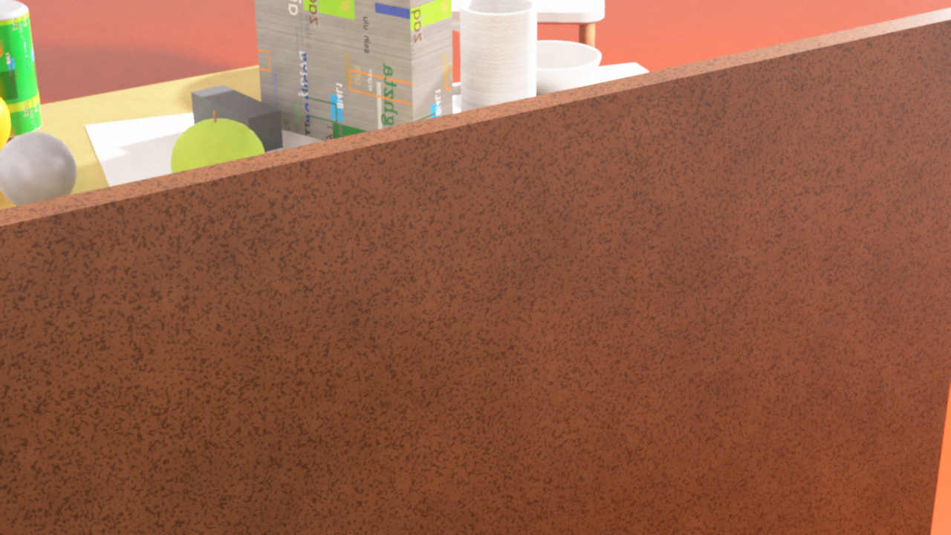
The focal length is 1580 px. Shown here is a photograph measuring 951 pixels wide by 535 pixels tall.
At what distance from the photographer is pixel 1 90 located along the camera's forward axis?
4.872 ft

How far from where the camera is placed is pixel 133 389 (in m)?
0.789

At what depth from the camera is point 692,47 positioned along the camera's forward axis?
4.178 m

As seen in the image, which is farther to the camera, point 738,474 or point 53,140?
point 53,140

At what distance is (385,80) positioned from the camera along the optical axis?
1427mm

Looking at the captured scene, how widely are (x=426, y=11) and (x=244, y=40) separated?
9.688ft

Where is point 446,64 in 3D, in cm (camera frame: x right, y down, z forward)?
(-2.6, -18.6, 144.4)

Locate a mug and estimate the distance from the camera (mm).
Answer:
[496, 51], 1498 mm

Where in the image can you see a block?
[240, 111]

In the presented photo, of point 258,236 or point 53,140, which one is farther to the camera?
point 53,140

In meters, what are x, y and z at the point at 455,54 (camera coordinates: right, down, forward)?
(-0.053, -0.557, 4.136)

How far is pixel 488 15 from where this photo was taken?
1485 mm

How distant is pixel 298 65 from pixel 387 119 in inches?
4.40

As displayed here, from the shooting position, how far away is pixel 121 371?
78.2cm

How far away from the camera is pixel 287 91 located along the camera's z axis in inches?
59.31

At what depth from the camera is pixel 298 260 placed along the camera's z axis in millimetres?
817

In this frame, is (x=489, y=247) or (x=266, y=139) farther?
(x=266, y=139)

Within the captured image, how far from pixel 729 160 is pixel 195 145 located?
1.690ft

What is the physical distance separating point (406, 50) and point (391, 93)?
0.046 metres
